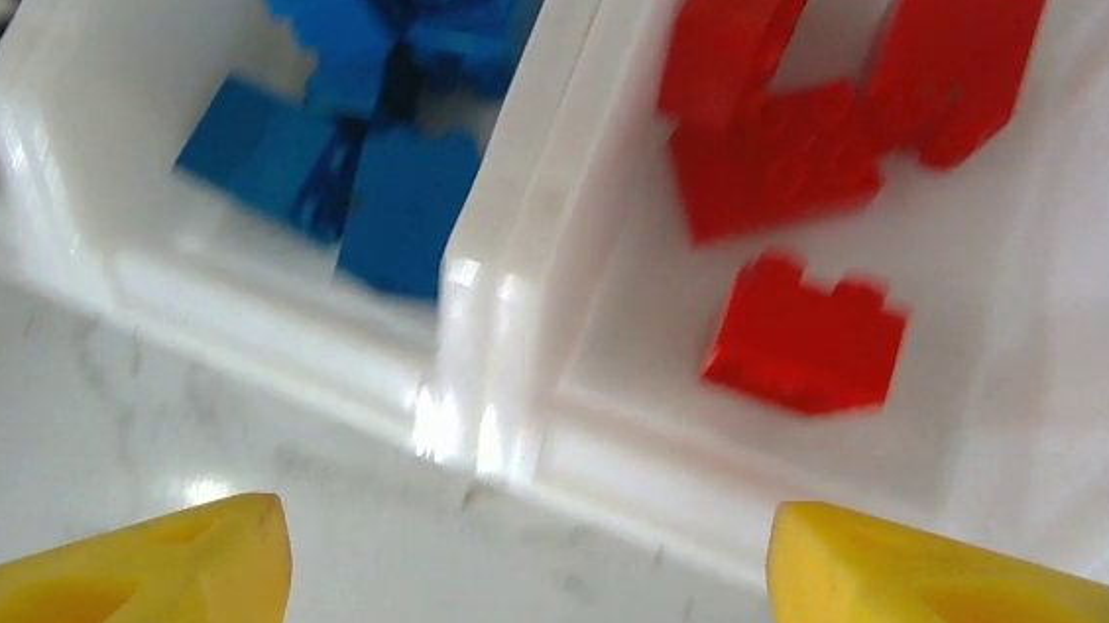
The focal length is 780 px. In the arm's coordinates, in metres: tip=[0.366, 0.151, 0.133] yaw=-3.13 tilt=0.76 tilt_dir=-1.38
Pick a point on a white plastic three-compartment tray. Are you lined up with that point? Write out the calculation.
White plastic three-compartment tray: pixel (1011, 439)
Going straight down, the gripper lands at: (594, 519)
Offset right in the picture: about 0.091 m
Offset up in the picture: about 0.016 m
Picture right, in the arm's axes = (cos(yaw), sin(yaw)) = (cos(-3.13), sin(-3.13)) = (-1.000, -0.012)
Picture up, in the arm's axes = (-sin(yaw), cos(yaw)) = (0.012, -1.000)
Move = offset right * picture right + offset up * picture up = 0.091 * (-1.000, -0.012) + 0.016 * (0.012, -1.000) = (-0.091, -0.017) m
New position = tip + move = (0.366, 0.151) + (-0.091, -0.017) = (0.275, 0.134) m
Distance to move = sqrt((-0.091)^2 + (-0.017)^2) = 0.093 m
Lined up (within 0.02 m)? 0.093 >= 0.02, so no
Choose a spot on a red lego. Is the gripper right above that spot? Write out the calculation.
Red lego: pixel (797, 346)
Going straight down, the gripper lands at: (594, 519)
Offset right in the picture: about 0.041 m
Offset up in the picture: about 0.032 m
Picture right, in the arm's axes = (cos(yaw), sin(yaw)) = (cos(-3.13), sin(-3.13)) = (-1.000, -0.012)
Picture up, in the arm's axes = (-sin(yaw), cos(yaw)) = (0.012, -1.000)
Move = offset right * picture right + offset up * picture up = 0.041 * (-1.000, -0.012) + 0.032 * (0.012, -1.000) = (-0.041, -0.032) m
New position = tip + move = (0.366, 0.151) + (-0.041, -0.032) = (0.325, 0.119) m
Distance to move = sqrt((-0.041)^2 + (-0.032)^2) = 0.052 m
Lined up (within 0.02 m)? 0.052 >= 0.02, so no
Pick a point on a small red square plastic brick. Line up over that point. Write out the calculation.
Small red square plastic brick: pixel (950, 56)
Going straight down, the gripper lands at: (594, 519)
Offset right in the picture: about 0.088 m
Offset up in the picture: about 0.105 m
Picture right, in the arm's axes = (cos(yaw), sin(yaw)) = (cos(-3.13), sin(-3.13)) = (-1.000, -0.012)
Picture up, in the arm's axes = (-sin(yaw), cos(yaw)) = (0.012, -1.000)
Move = offset right * picture right + offset up * picture up = 0.088 * (-1.000, -0.012) + 0.105 * (0.012, -1.000) = (-0.087, -0.106) m
New position = tip + move = (0.366, 0.151) + (-0.087, -0.106) = (0.279, 0.045) m
Distance to move = sqrt((-0.087)^2 + (-0.106)^2) = 0.137 m
Already lined up (within 0.02 m)? 0.137 >= 0.02, so no
